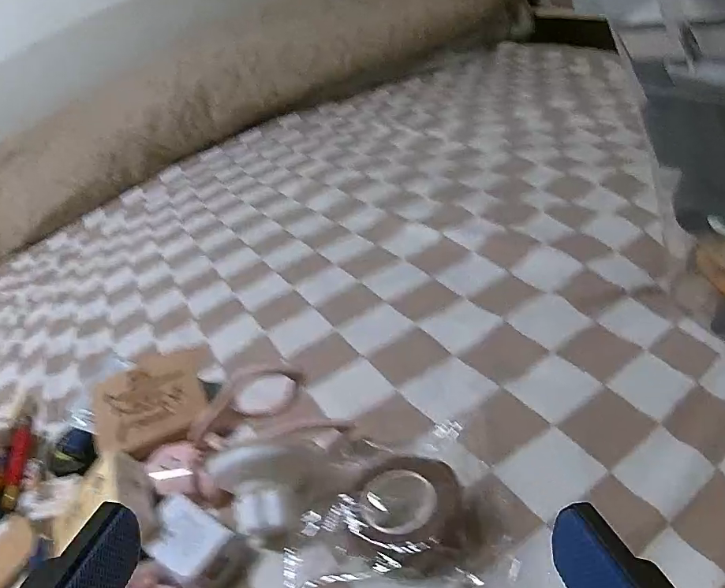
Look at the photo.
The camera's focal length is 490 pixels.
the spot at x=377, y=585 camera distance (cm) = 17
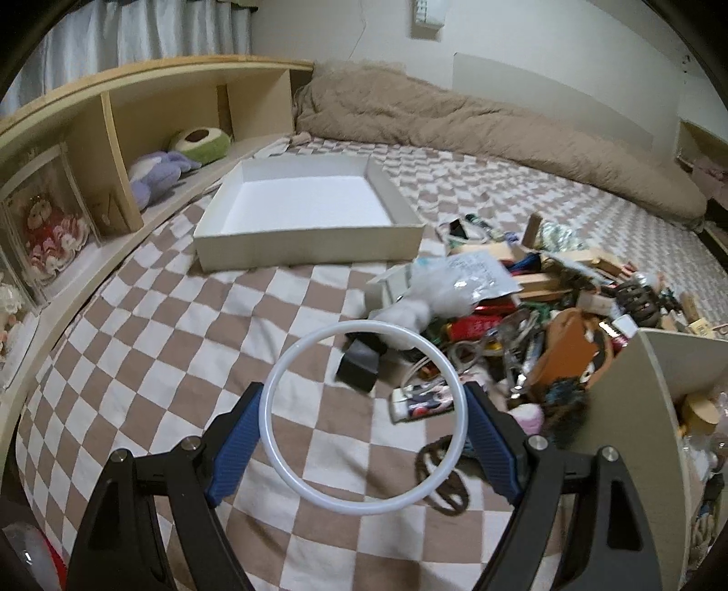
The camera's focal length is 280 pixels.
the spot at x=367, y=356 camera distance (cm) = 20
